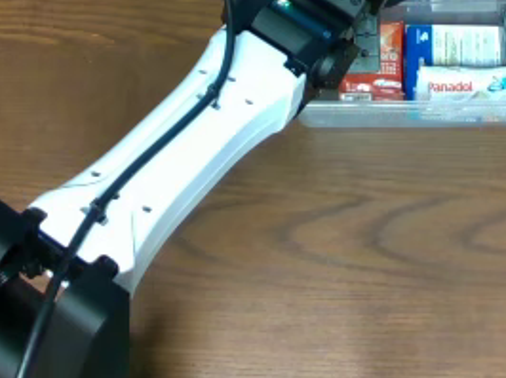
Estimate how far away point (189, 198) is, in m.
0.490
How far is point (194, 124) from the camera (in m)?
0.492
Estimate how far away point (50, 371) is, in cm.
43.3
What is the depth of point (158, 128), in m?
0.488
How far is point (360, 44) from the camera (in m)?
0.734
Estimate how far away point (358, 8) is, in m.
0.603
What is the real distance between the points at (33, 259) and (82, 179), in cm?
5.7
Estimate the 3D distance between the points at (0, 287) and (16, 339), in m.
0.032
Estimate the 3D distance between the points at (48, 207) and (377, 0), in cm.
28.8
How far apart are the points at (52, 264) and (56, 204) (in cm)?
3.8
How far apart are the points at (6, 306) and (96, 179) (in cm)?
8.5
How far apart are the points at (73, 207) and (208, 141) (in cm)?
8.3
